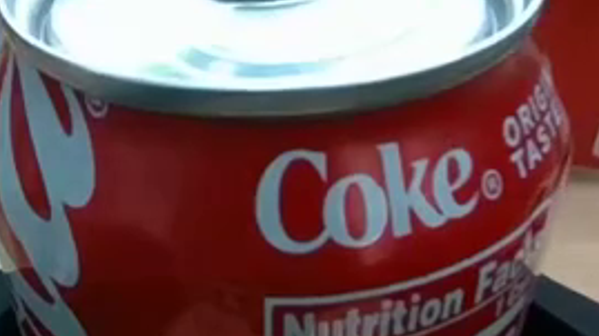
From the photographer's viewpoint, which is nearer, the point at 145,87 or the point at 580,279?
the point at 145,87

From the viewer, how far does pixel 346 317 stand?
6.2cm

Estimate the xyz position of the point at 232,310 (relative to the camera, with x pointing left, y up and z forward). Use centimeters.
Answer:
(0.6, -1.2, 6.1)

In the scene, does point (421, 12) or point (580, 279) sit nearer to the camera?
point (421, 12)

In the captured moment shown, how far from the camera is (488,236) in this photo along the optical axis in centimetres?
6.5

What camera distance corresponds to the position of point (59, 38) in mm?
65

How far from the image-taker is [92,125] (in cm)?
6.0

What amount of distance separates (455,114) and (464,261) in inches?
0.49

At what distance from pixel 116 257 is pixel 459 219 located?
29mm

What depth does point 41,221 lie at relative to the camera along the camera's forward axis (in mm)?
65

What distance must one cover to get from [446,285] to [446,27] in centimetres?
2.3

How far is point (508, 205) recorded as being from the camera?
6.5 cm

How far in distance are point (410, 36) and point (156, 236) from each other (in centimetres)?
2.8

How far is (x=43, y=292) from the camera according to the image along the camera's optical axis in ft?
0.224

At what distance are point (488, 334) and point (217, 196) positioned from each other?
0.103 feet

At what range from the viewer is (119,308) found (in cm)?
6.4

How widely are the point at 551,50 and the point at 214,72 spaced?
164mm

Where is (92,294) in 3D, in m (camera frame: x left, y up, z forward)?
(0.019, -0.012, 0.064)

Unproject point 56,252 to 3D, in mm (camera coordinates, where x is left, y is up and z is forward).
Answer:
(22, -8, 65)

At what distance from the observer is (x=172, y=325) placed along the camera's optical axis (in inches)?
2.47
